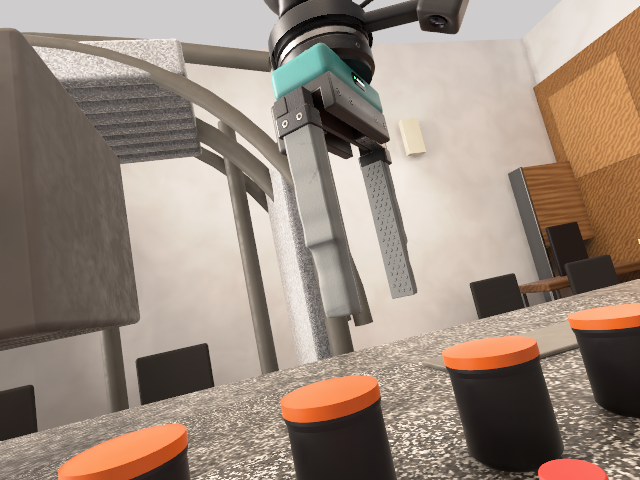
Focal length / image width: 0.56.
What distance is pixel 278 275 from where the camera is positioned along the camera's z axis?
3.015 meters

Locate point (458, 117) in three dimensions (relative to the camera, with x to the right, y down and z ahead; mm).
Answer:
(1390, -1229, 3699)

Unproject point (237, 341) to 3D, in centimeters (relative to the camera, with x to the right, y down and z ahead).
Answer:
(-63.8, 78.5, 285.0)

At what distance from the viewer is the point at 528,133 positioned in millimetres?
3849

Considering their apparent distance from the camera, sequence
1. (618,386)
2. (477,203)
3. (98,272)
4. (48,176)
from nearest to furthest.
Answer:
(618,386) < (48,176) < (98,272) < (477,203)

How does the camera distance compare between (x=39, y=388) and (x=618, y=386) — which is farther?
(x=39, y=388)

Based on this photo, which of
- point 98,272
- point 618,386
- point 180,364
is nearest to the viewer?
point 618,386

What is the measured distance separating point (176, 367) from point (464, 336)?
6.116ft

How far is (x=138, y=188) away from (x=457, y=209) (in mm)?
2800

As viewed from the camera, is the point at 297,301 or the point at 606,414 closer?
the point at 606,414

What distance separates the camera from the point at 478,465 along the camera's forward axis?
39.4 cm

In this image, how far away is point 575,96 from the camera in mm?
3532

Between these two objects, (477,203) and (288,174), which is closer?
(288,174)

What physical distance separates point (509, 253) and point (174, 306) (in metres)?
3.026

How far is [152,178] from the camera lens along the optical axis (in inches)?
116.18

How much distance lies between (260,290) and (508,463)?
5.331ft

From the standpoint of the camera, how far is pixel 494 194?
11.854 feet

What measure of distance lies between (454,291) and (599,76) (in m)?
2.312

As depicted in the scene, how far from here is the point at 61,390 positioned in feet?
8.356

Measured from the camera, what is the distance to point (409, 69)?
3.685 metres

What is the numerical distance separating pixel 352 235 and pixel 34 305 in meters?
2.796

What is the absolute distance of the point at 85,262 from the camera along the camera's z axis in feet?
2.232

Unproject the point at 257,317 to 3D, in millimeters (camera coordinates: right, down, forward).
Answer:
(-319, 395, 1881)
